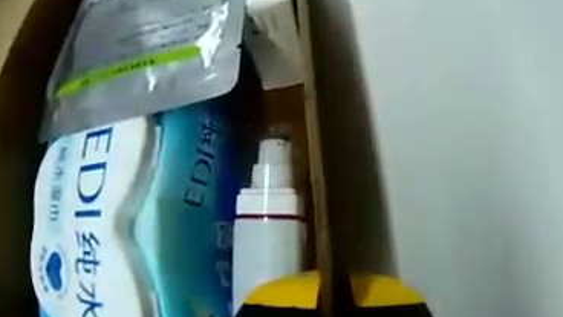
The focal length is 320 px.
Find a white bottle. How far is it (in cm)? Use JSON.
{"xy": [268, 230], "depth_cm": 12.1}
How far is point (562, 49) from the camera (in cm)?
19.7
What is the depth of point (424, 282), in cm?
14.1
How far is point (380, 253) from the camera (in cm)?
14.8
